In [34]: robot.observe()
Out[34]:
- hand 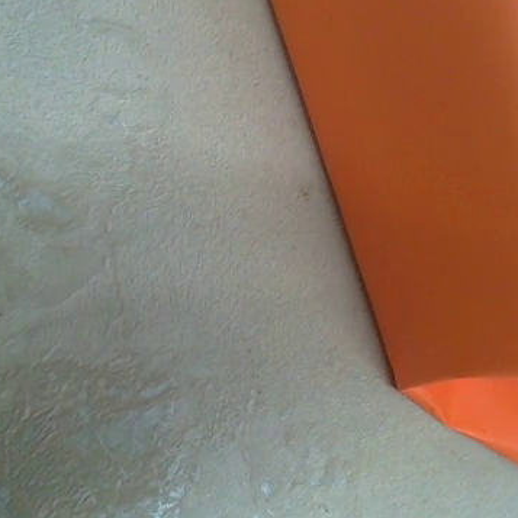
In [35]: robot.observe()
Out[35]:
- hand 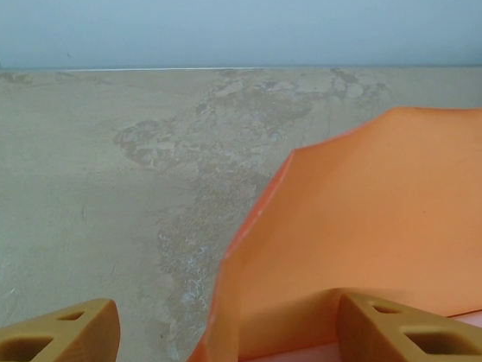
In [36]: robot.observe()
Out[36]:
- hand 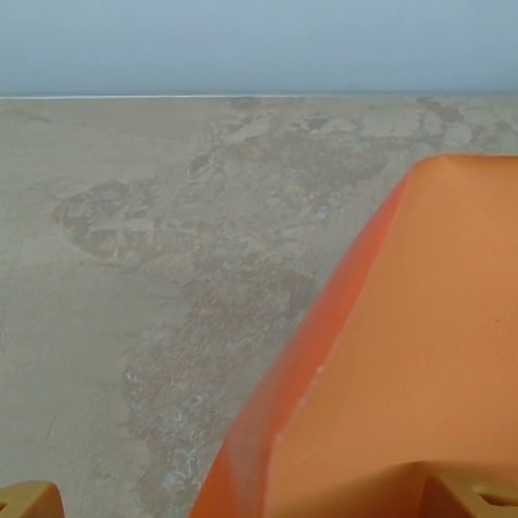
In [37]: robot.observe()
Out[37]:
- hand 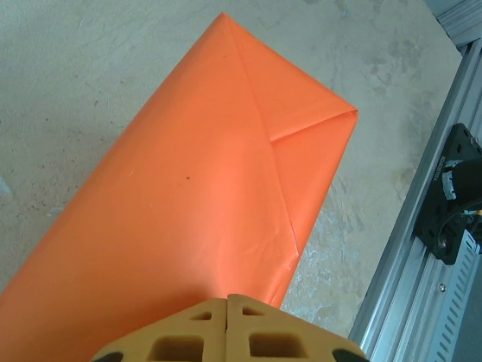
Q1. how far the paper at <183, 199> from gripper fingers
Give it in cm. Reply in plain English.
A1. Straight-line range from the fingertips to the paper at <183, 199>: 3.3 cm.

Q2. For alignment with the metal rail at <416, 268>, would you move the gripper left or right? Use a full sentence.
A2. From the hand's current position, the metal rail at <416, 268> is to the right.

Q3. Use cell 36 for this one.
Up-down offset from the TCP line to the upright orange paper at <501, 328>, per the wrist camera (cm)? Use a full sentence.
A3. In the end effector frame, the vertical misalignment between the approach axis and the upright orange paper at <501, 328> is 2.8 cm up.

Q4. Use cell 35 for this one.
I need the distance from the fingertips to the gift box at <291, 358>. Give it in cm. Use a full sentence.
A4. Distance from the claw tips to the gift box at <291, 358> is estimated at 2.1 cm.

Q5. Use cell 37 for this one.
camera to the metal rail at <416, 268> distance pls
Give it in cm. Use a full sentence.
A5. In camera coordinates, the metal rail at <416, 268> has a depth of 37.3 cm.

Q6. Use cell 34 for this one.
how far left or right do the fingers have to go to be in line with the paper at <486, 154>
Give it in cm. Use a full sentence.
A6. The lateral move that lines the hand up with the paper at <486, 154> is 5.4 cm right.

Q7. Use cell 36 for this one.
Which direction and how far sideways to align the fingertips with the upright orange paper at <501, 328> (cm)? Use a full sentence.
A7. The off-center distance of the upright orange paper at <501, 328> from the gripper centerline is 4.1 cm right.

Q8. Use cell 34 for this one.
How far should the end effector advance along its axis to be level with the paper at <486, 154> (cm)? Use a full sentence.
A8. Along where the gripper points, the separation between its tips and the paper at <486, 154> is 5.5 cm.

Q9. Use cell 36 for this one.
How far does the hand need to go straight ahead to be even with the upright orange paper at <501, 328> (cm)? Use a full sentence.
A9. Depth-wise, along the approach, the upright orange paper at <501, 328> lies in front of the fingers by 0.9 cm.

